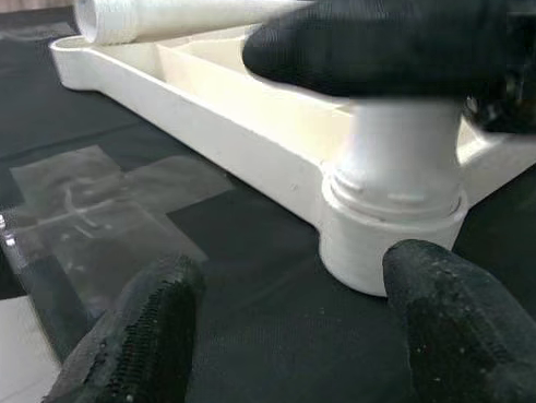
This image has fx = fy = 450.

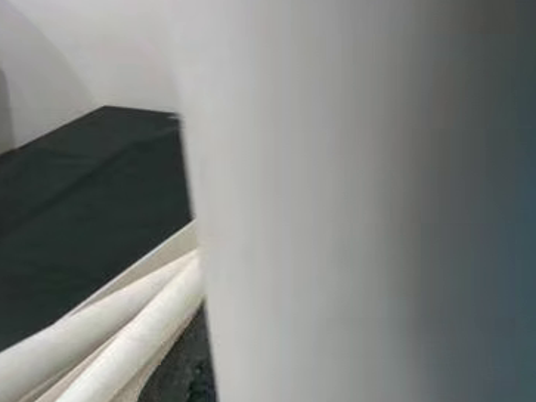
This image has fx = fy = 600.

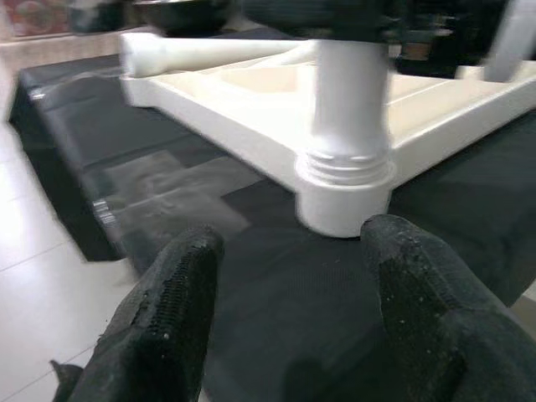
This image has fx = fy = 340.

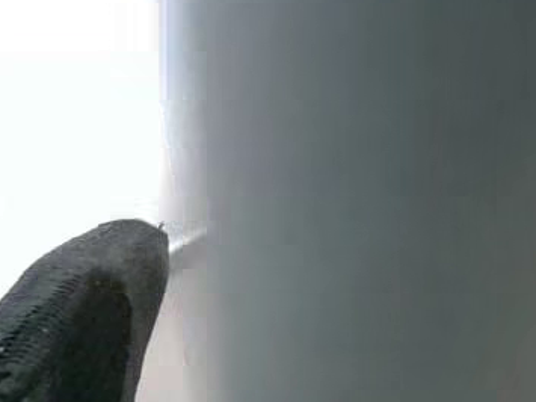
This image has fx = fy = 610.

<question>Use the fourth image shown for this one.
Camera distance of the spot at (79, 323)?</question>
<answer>The depth is 7.3 centimeters.</answer>
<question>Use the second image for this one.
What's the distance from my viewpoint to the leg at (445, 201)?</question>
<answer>4.6 centimeters or so.</answer>
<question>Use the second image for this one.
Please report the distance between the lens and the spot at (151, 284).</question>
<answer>Approximately 54.2 centimeters.</answer>
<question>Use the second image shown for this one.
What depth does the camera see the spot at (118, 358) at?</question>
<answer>The spot at (118, 358) sits about 44.4 centimeters away.</answer>
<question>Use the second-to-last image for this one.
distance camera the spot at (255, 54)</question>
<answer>It's about 42.5 centimeters away.</answer>
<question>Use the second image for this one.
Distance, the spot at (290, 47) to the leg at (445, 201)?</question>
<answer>Somewhere around 1.7 centimeters.</answer>
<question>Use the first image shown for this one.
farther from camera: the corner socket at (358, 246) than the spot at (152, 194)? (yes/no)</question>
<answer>No</answer>
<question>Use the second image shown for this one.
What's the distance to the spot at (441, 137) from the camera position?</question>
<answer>4.4 centimeters, roughly.</answer>
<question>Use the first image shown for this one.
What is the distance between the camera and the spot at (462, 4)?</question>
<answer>9.5 centimeters, roughly.</answer>
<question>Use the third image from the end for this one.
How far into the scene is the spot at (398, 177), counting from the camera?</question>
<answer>Around 4.6 centimeters.</answer>
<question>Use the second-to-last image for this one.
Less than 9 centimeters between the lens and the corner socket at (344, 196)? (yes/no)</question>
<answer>No</answer>
